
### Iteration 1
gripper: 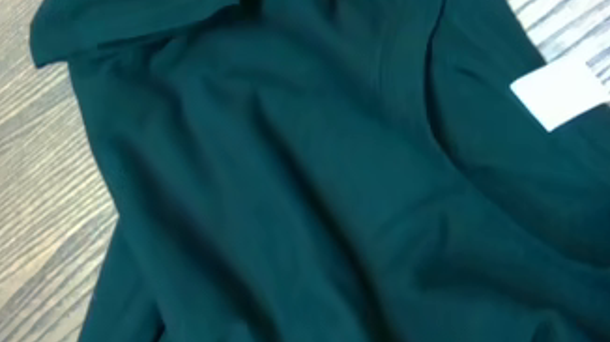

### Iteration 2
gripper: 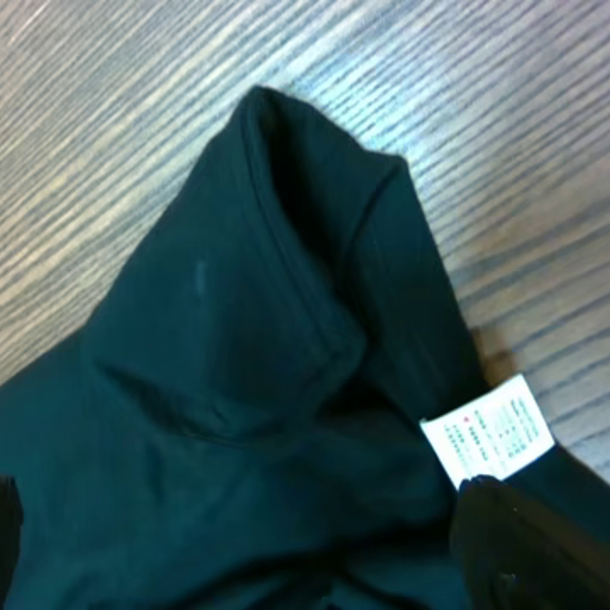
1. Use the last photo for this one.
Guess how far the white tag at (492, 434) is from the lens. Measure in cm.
Looking through the camera, the white tag at (492, 434) is about 17.7 centimetres away.
